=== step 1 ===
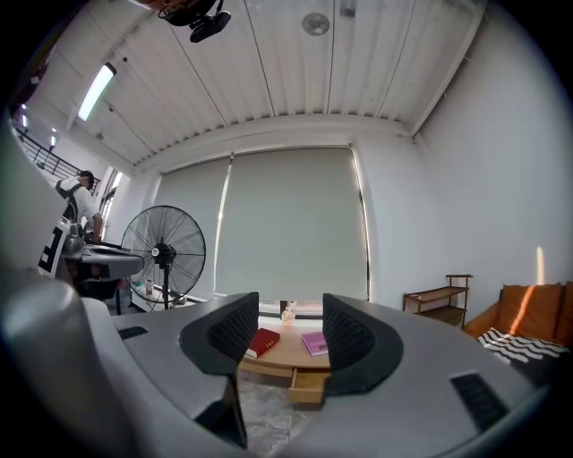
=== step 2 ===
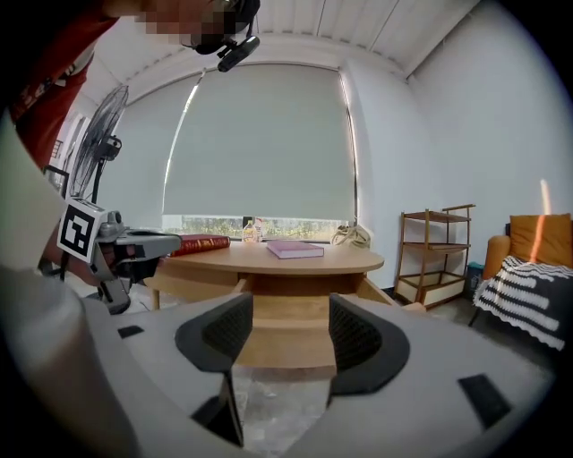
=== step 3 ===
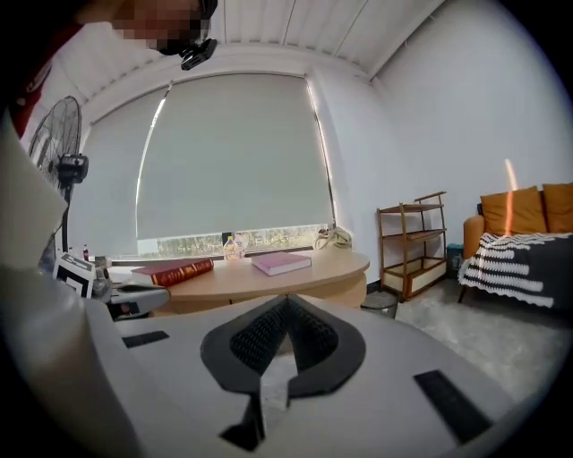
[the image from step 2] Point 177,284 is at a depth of 0.33 meters.
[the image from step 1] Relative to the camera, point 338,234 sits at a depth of 1.42 meters.
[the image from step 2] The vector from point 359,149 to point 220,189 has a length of 1.24 meters.
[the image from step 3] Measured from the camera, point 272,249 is 1.09 meters away.
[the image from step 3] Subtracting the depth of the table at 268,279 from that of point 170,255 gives 0.53 meters.
